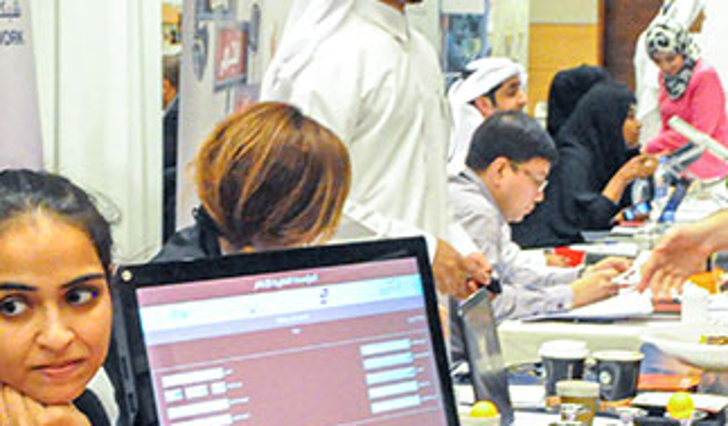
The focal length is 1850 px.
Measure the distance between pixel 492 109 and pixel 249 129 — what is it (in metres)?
4.78

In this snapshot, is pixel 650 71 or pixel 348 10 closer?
pixel 348 10

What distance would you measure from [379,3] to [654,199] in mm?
2910

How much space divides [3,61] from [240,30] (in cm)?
204

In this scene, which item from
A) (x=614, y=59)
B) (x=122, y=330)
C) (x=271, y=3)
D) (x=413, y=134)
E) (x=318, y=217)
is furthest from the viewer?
(x=614, y=59)

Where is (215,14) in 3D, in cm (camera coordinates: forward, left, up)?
(551, 44, 59)

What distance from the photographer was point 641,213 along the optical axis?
797cm

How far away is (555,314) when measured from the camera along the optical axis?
189 inches

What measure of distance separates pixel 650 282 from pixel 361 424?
1.31 m

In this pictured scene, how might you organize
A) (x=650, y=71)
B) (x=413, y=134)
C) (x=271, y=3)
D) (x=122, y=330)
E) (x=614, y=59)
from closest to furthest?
(x=122, y=330), (x=413, y=134), (x=271, y=3), (x=650, y=71), (x=614, y=59)

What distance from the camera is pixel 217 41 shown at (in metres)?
5.55

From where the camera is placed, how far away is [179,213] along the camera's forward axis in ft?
16.4

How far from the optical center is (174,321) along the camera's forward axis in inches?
83.7

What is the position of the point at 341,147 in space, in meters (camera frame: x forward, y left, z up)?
(3.15, 0.04, 0.11)

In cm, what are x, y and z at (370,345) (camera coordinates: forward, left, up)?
(236, -1, -17)

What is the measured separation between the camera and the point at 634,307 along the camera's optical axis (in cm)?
484

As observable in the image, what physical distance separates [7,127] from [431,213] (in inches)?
79.0

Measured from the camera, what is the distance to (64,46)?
574 centimetres

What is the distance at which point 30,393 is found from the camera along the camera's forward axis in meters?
2.20

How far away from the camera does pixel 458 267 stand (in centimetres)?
389

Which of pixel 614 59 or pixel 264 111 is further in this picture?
pixel 614 59

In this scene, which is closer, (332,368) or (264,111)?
(332,368)

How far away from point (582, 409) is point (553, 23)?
420 inches
